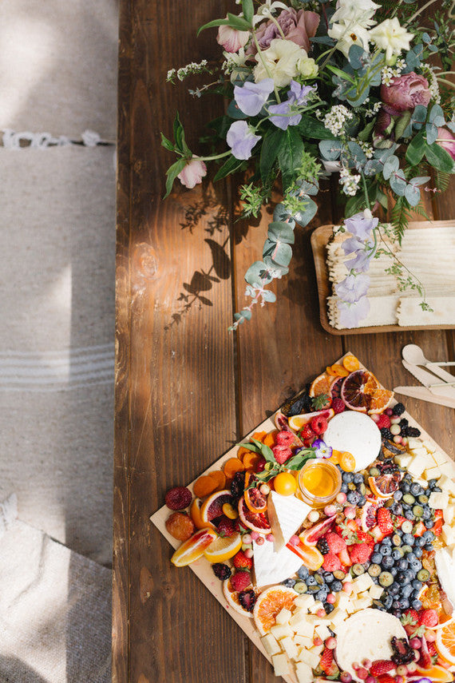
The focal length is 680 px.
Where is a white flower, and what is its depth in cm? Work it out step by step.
Pixel: (278, 62)
Endpoints: (255, 81), (298, 46)
Size in the image = sqrt((298 - 255)**2 + (81 - 46)**2) = 55 px
True size ~ 5.9 cm
Depth = focal length * true size / size in the image = 680 * 5.9 / 55 = 72.9 cm
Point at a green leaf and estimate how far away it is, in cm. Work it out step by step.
Pixel: (290, 155)
Endpoints: (286, 188), (292, 128)
Size in the image = sqrt((292 - 286)**2 + (188 - 128)**2) = 60 px
True size ~ 6.9 cm
Depth = focal length * true size / size in the image = 680 * 6.9 / 60 = 78.2 cm
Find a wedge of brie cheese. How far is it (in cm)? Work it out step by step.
Pixel: (285, 517)
Endpoints: (279, 549), (288, 495)
Size in the image = sqrt((288 - 279)**2 + (549 - 495)**2) = 55 px
True size ~ 7.0 cm
Depth = focal length * true size / size in the image = 680 * 7.0 / 55 = 86.5 cm
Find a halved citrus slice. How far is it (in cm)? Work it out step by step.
Pixel: (272, 606)
Endpoints: (256, 627), (286, 587)
Size in the image = sqrt((286 - 256)**2 + (627 - 587)**2) = 50 px
True size ~ 6.3 cm
Depth = focal length * true size / size in the image = 680 * 6.3 / 50 = 85.7 cm
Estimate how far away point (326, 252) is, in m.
0.935
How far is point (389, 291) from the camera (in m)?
0.925
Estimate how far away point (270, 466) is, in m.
0.878
